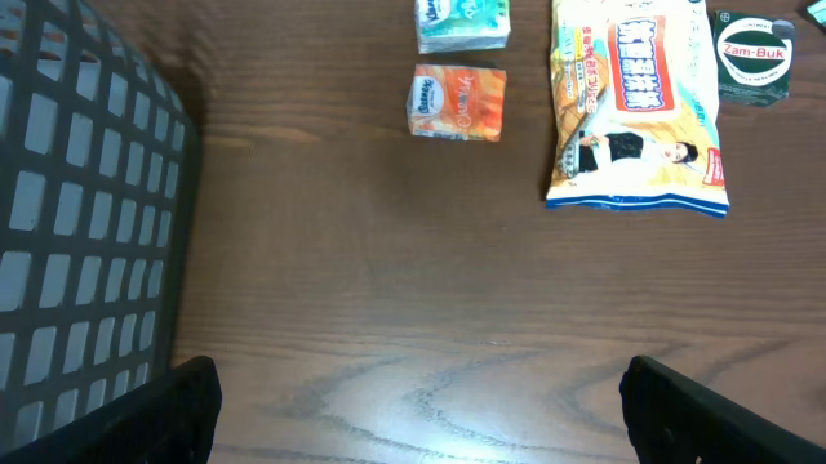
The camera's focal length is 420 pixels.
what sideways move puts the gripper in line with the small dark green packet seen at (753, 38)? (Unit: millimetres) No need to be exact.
261 mm right
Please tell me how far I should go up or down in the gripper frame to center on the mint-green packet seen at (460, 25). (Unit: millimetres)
74 mm up
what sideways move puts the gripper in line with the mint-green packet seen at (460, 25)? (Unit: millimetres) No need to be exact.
34 mm right
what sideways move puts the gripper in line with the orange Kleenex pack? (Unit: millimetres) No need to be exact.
32 mm right
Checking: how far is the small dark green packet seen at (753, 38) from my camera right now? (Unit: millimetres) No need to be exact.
322 mm
